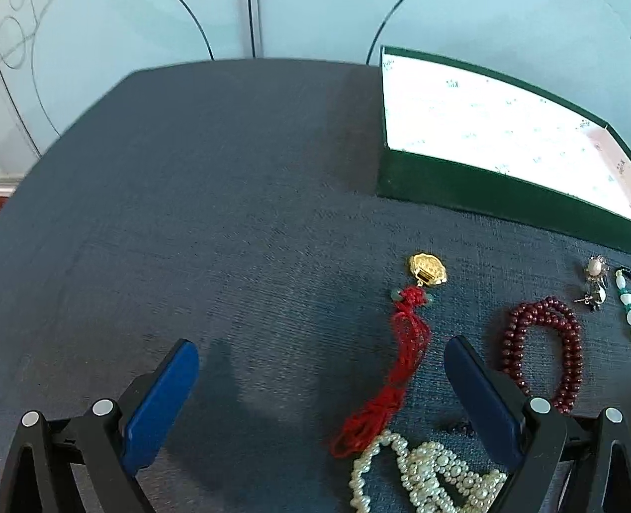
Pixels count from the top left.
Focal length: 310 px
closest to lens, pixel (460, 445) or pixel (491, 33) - pixel (460, 445)
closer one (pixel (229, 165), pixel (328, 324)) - pixel (328, 324)
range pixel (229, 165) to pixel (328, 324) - 128 mm
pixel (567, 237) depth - 163 mm
